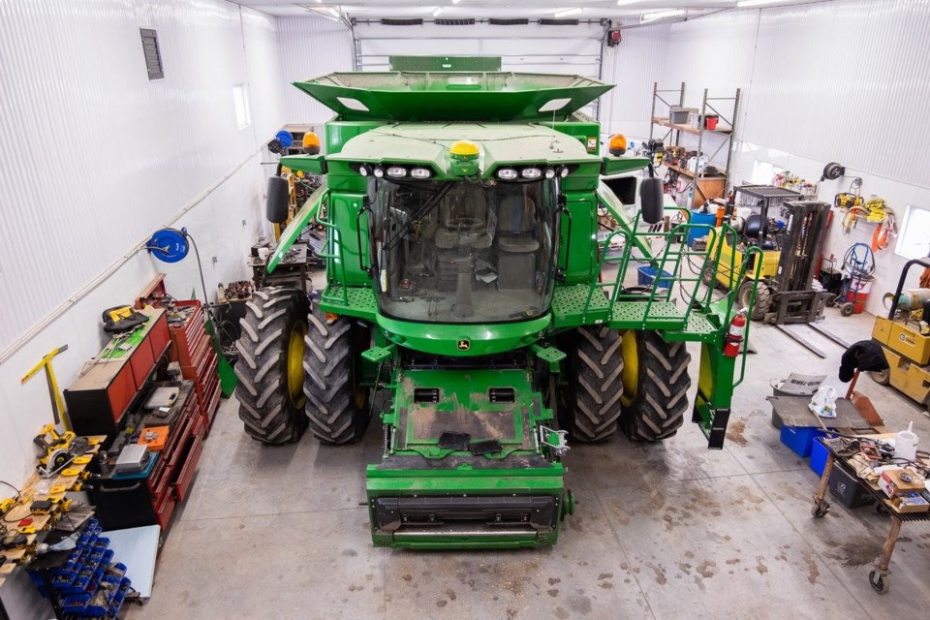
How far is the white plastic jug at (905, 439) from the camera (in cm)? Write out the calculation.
Edges: (909, 421), (903, 459)
Real size ≈ 33.5 cm
Size in pixels = √((909 - 903)² + (459 - 421)²) = 38 px
Focal length ≈ 610 px
Depth = focal length × real size / size in pixels = 610 × 33.5 / 38 = 537.8 cm
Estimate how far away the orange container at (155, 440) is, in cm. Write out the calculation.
Edges: (138, 438), (168, 438)
Real size ≈ 25.9 cm
Size in pixels = 168 - 138 = 30 px
Depth = focal length × real size / size in pixels = 610 × 25.9 / 30 = 526.6 cm
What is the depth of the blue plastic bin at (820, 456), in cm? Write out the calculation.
Edges: (822, 438), (815, 473)
Real size ≈ 35.6 cm
Size in pixels = √((822 - 815)² + (473 - 438)²) = 36 px
Depth = focal length × real size / size in pixels = 610 × 35.6 / 36 = 603.2 cm
